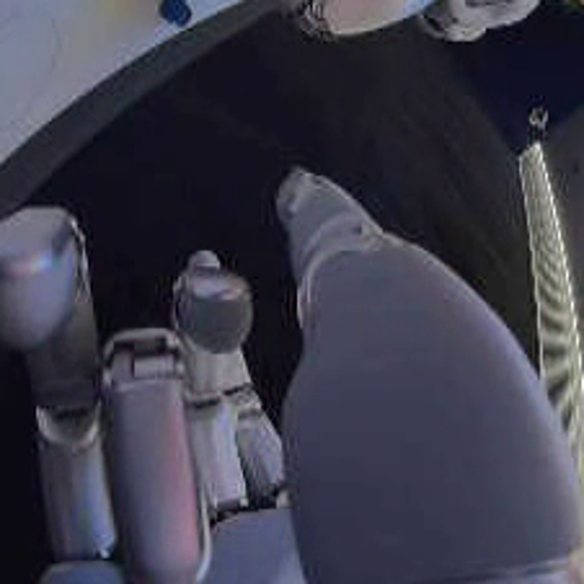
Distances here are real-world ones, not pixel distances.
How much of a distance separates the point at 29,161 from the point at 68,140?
0.046 m

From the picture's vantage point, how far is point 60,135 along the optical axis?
248 mm

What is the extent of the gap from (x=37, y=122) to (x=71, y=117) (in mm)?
70

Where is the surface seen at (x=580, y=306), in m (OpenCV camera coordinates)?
(1.682, 0.060, 1.612)

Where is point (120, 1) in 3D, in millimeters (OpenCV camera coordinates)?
(-117, -156, 189)

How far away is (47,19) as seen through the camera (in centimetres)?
14.3

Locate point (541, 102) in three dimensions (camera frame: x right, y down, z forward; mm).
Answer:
(2027, -1271, 2253)

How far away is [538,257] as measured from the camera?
6.627 ft

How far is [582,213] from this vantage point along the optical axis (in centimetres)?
181.8

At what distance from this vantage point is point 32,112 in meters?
0.179

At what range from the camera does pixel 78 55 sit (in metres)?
0.189

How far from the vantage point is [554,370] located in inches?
62.83

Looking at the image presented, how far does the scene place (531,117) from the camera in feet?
7.684

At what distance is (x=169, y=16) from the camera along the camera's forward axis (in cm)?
24.4
